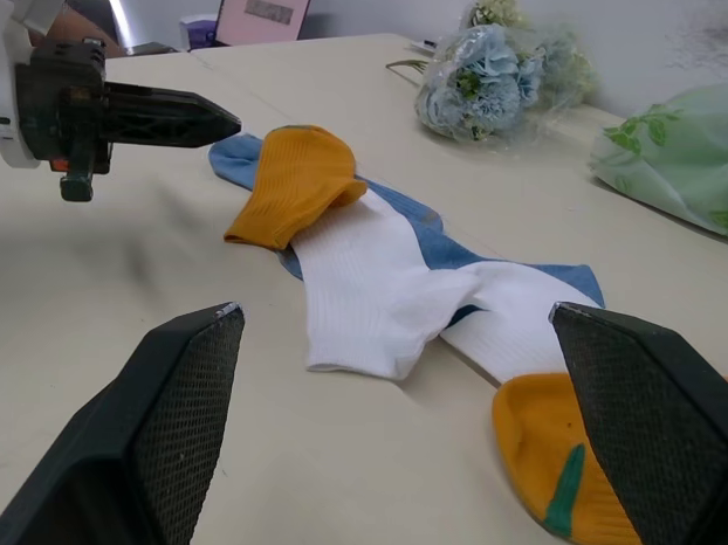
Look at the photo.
[request] i need the depth for the point at (x=605, y=328)
I need it in millimeters.
[reply] 84 mm
[request] Find the distance between the point at (x=142, y=308) and the camera. I need it in millimeters.
[reply] 263 mm
[request] How far away does the point at (x=660, y=123) sit from the point where this was shot, in millimeters?
[reply] 458 mm
[request] Has the point at (x=124, y=399) got more than 30 mm of space between it and the camera?
[reply] yes
[request] Estimate the distance between the camera and the point at (x=626, y=352). I need it in millimeters.
[reply] 77 mm
[request] Looking at this photo, is the point at (x=439, y=64) farther from the camera than the point at (x=325, y=142)?
[reply] yes
